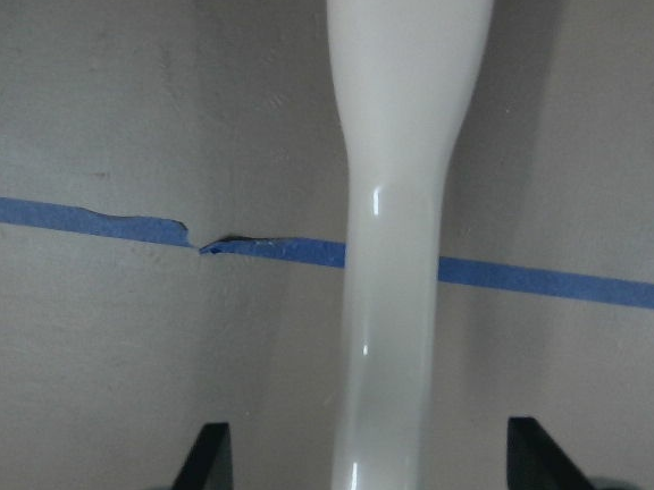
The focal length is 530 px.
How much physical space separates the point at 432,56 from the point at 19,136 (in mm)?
146

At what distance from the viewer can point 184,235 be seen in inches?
7.62

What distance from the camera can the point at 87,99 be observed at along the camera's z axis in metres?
0.178

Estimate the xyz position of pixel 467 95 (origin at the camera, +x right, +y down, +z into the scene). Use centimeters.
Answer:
(3.4, -3.6, 12.7)

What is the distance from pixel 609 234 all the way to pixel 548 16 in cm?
7.7

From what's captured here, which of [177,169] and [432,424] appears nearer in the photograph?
[177,169]

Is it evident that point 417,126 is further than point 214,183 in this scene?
No

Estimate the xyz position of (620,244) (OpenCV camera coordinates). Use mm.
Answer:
(104, 0, 187)

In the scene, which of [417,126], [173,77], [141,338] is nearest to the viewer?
[417,126]

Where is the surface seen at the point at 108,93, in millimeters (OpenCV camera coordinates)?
(-73, -51, 177)

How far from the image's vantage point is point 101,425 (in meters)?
0.226

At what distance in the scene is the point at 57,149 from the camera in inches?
7.28

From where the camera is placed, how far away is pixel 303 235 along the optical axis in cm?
19.1

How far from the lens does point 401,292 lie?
0.127 metres

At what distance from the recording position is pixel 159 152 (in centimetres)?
18.3

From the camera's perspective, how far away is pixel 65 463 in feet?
0.767

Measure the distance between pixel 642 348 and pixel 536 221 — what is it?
0.069 m

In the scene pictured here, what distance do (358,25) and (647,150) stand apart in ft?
0.384

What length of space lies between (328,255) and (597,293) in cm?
10.0

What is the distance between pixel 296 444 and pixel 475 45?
172mm

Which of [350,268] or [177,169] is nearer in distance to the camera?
[350,268]

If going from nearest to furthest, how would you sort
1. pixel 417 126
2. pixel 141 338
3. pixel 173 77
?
1. pixel 417 126
2. pixel 173 77
3. pixel 141 338

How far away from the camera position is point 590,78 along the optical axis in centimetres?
16.8
